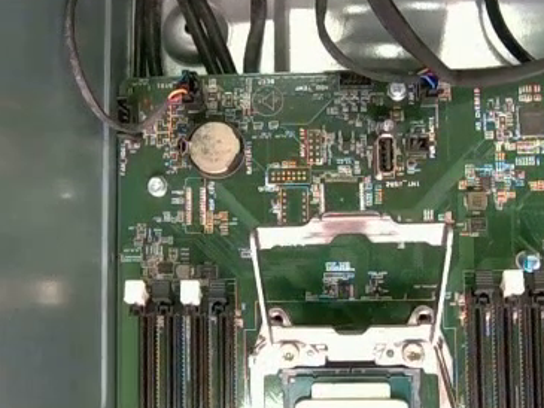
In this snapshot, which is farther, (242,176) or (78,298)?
(242,176)

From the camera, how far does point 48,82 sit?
0.625 ft

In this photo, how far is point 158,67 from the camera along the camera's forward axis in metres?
0.25

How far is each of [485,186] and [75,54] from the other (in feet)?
0.51

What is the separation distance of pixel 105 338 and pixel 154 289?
0.104 ft

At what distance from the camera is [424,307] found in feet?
0.72

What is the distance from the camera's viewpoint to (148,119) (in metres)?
0.22

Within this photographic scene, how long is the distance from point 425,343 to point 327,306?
0.127 ft

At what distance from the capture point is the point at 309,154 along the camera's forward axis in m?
0.23

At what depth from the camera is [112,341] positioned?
23.0 centimetres

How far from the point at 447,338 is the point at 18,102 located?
16.6 cm

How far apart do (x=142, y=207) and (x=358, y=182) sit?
0.09 m

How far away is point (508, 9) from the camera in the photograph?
23.6 centimetres

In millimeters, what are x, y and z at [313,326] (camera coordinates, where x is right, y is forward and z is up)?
(15, 212, -44)

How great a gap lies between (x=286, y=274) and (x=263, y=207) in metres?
0.03

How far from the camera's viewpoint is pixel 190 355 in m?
0.23

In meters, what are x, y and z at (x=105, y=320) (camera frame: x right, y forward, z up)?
(-0.063, 0.227, -0.044)

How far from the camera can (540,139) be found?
0.717 feet

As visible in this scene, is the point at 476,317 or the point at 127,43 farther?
the point at 127,43

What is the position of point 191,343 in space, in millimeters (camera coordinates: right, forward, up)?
(-30, 225, -53)

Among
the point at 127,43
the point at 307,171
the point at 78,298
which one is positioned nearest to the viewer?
the point at 78,298

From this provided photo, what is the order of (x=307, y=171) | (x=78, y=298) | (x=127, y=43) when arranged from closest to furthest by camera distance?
1. (x=78, y=298)
2. (x=307, y=171)
3. (x=127, y=43)

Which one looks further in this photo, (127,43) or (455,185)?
(127,43)
